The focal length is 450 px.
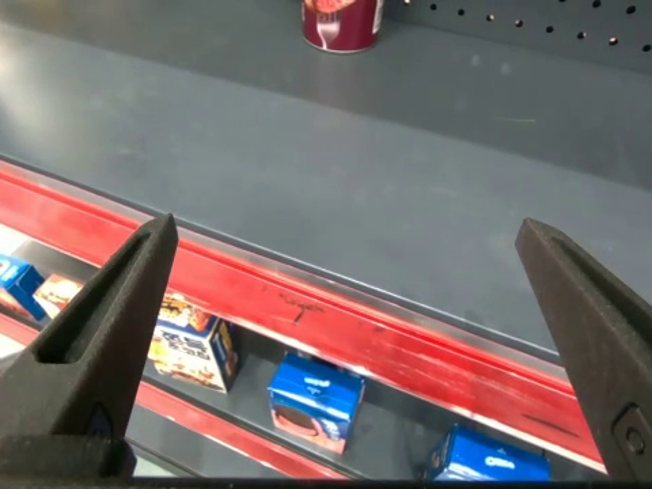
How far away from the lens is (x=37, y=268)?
64.7 cm

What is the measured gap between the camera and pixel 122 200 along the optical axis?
0.287 m

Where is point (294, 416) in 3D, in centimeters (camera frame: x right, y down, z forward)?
(-3.7, 19.5, 50.4)

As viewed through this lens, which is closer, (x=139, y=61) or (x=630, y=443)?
(x=630, y=443)

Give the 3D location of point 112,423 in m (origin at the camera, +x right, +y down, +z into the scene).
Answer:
(-0.040, 0.034, 0.083)

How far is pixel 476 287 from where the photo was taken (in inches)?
9.91

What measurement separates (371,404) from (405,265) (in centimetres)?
35.9

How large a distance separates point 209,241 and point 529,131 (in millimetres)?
254

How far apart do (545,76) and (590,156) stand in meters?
0.109

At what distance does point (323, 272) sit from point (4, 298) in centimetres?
59.2

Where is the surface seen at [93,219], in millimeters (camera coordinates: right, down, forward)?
(-153, -16, 289)

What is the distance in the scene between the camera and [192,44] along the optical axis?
411 mm

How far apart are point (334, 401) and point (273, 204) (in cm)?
26.5

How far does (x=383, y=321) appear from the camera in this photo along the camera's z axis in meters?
0.250

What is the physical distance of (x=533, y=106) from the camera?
0.365 metres

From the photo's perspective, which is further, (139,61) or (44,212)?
(139,61)

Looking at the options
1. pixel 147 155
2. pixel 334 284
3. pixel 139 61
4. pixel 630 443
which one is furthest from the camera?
pixel 139 61

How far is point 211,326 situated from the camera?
1.616ft

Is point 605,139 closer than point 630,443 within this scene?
No

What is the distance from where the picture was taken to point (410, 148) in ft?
1.088

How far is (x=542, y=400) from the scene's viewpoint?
0.233 metres

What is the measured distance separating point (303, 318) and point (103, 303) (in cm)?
18.6

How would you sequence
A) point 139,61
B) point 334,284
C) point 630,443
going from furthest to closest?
point 139,61 > point 334,284 > point 630,443
